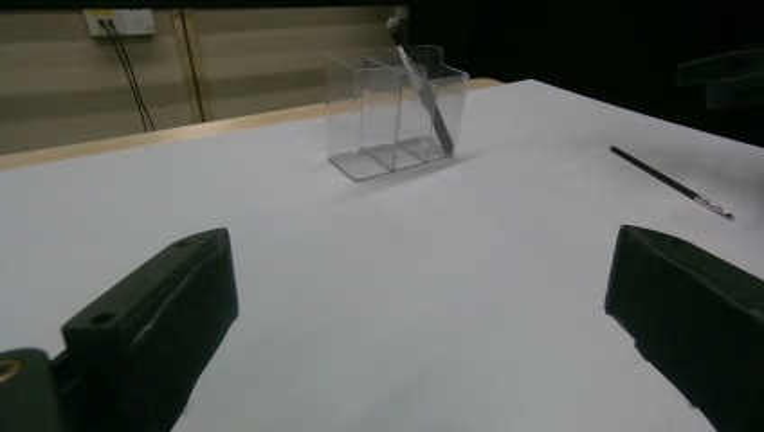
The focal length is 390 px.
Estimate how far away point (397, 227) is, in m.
0.302
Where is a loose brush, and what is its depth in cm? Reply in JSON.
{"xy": [671, 180], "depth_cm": 39.6}
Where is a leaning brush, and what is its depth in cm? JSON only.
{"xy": [424, 90], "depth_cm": 34.6}
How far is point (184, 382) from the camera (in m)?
0.071
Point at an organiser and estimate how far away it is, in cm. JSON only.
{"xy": [397, 108], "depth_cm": 33.9}
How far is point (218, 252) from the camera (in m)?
0.084
